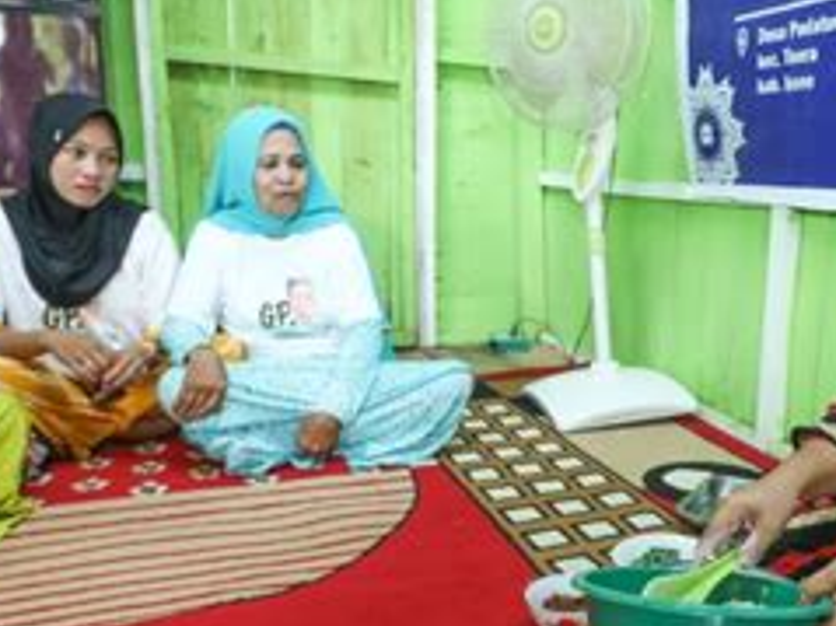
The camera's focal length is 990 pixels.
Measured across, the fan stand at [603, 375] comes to 1.4 feet.
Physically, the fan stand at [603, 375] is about 2.4 feet in length.
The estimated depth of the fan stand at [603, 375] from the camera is 8.5 feet.
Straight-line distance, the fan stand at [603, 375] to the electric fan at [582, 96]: 2.4 feet.
